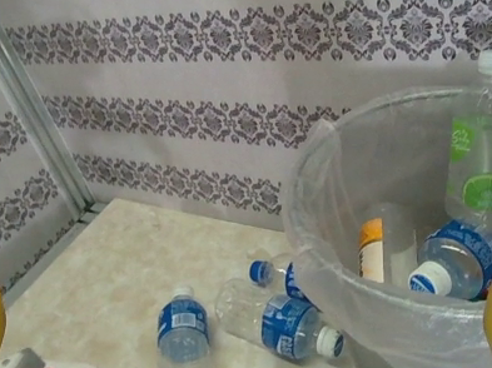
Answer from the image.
claw tip to the white cap seen at (430,278) distance	38.0 cm
offset to the bin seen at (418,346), gripper frame	11.2 cm right, 19.5 cm down, 14.6 cm forward
